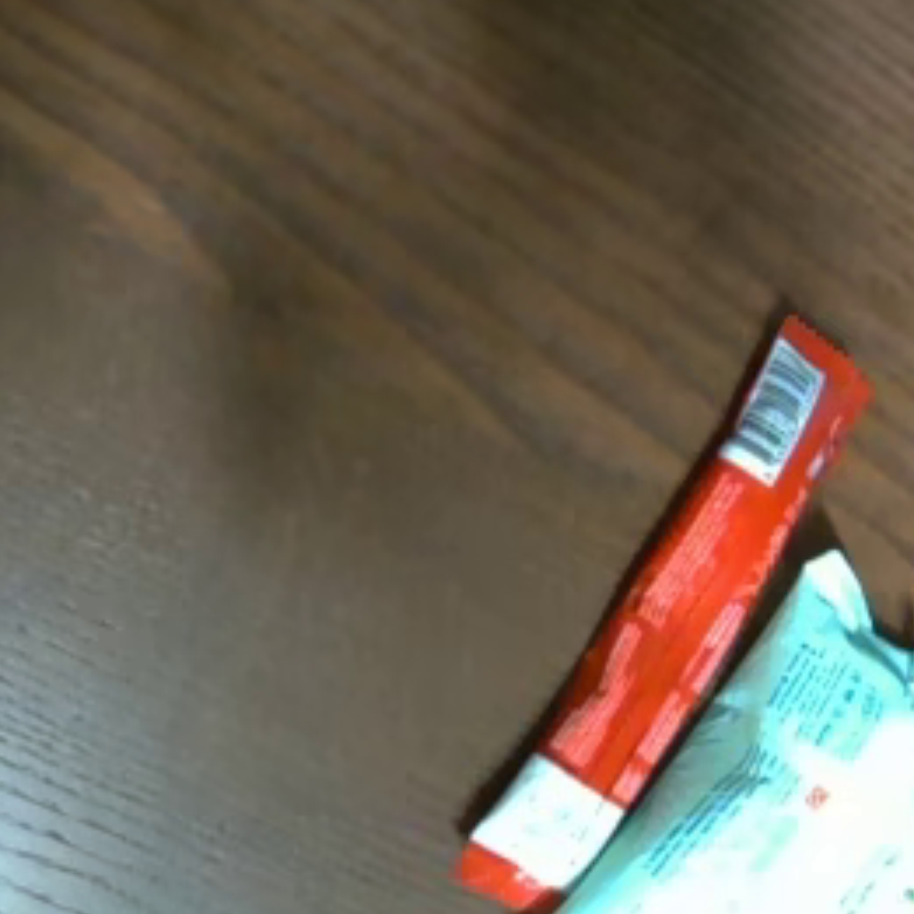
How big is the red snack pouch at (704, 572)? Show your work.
Real size: about 15.4 cm
Edges: (507, 901), (837, 351)
Size in pixels = sqrt((837 - 507)^2 + (901 - 351)^2) = 641 px
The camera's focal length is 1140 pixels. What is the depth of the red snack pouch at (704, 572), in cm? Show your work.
Depth = focal length * real size / size in pixels = 1140 * 15.4 / 641 = 27.4 cm
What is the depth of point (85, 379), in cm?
25.0
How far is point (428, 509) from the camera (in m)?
0.266
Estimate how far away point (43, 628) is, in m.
0.251
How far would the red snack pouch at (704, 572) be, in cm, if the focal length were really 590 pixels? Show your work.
Depth = focal length * real size / size in pixels = 590 * 15.4 / 641 = 14.2 cm
